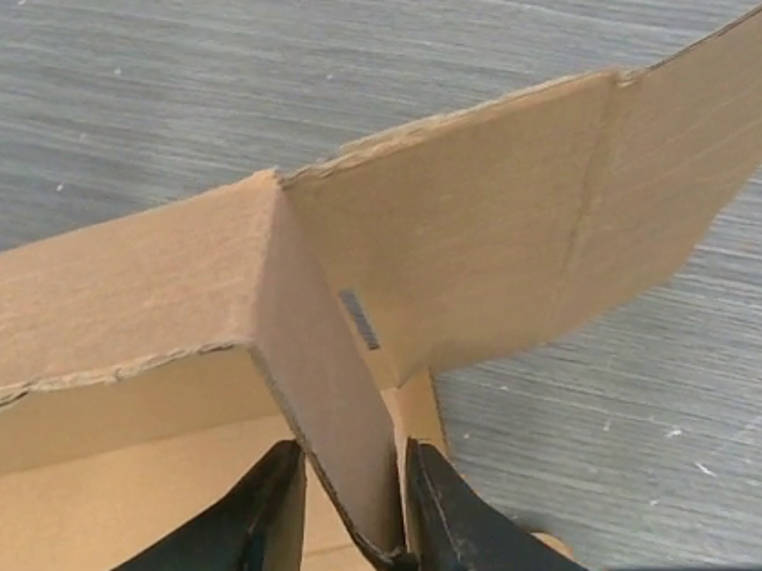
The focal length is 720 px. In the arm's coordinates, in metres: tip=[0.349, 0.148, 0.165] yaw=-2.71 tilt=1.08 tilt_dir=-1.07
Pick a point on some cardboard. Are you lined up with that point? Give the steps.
Cardboard: pixel (8, 366)
Where the gripper would land, going straight down: (348, 452)
Offset right in the image ≈ -0.044 m
Offset up in the image ≈ 0.008 m
Image right, in the arm's axes = (cos(yaw), sin(yaw)) = (cos(-2.71), sin(-2.71)) = (-0.908, -0.418)
Image up, in the arm's axes = (-sin(yaw), cos(yaw)) = (0.418, -0.908)
Move = offset right * image right + offset up * image up = -0.044 * (-0.908, -0.418) + 0.008 * (0.418, -0.908) = (0.043, 0.011) m
Goal = tip + move = (0.349, 0.148) + (0.043, 0.011) = (0.392, 0.159) m
Distance to move = sqrt(0.043^2 + 0.011^2) = 0.044 m
Lined up (within 0.02 m)? 0.044 >= 0.02, so no
